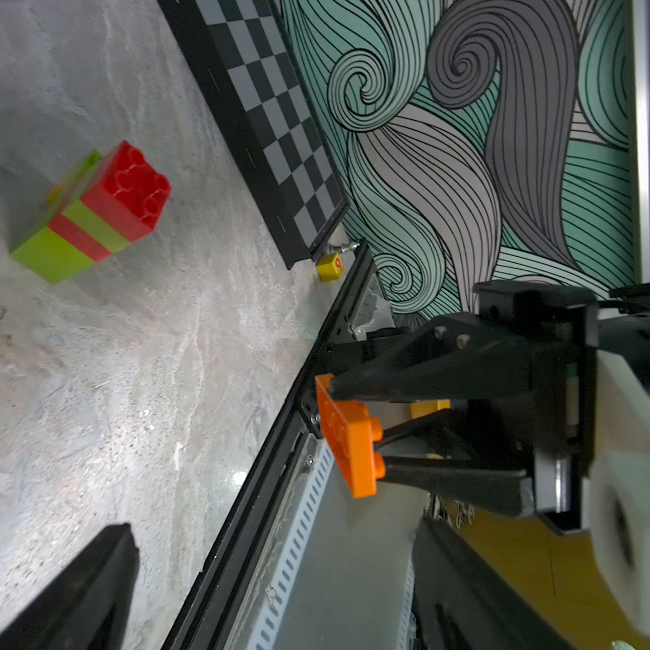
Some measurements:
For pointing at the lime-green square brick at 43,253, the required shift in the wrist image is up.
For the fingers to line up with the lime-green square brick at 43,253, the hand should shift 14.0 cm left.
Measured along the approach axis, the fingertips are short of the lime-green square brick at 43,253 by 15.6 cm.
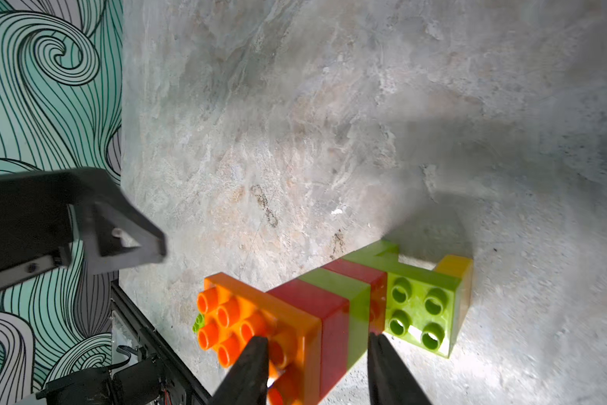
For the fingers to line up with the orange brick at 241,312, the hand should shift 2.9 cm left.
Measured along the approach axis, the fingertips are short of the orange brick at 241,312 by 1.2 cm.
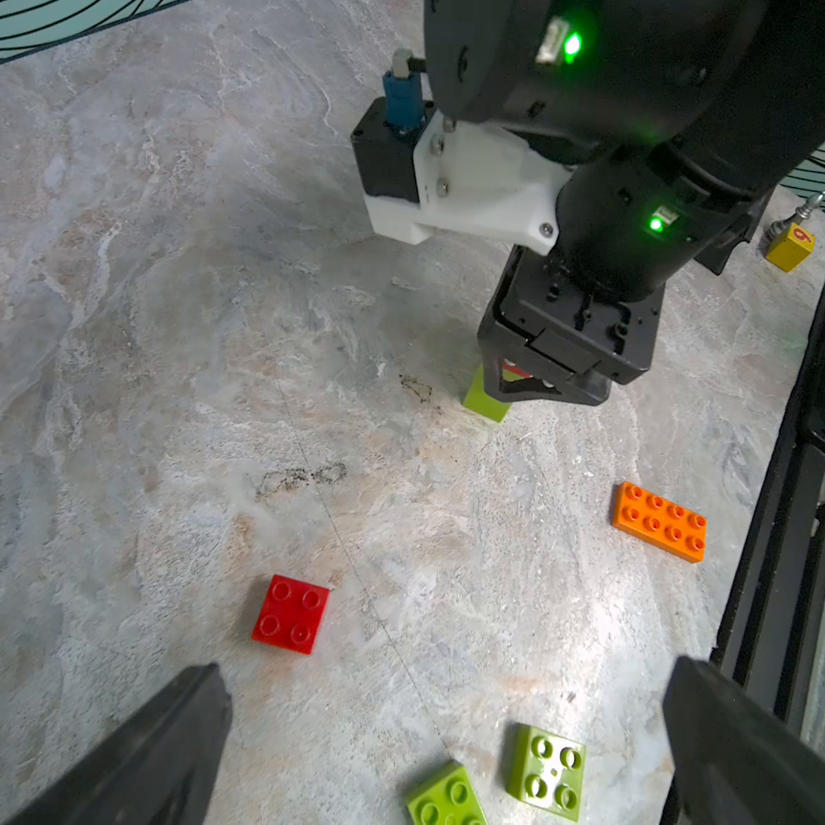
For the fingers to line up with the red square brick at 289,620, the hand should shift 8.1 cm left.
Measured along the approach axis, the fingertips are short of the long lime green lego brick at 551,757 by 8.1 cm.
